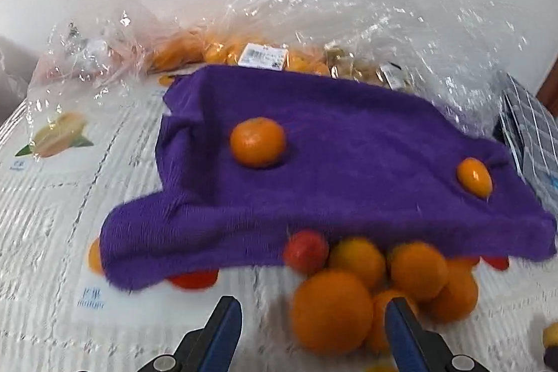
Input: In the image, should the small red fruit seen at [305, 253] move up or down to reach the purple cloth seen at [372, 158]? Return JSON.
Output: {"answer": "up"}
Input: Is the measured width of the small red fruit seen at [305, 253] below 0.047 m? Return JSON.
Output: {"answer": true}
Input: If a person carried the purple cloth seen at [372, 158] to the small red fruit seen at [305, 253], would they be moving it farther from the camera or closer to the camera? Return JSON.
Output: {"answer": "closer"}
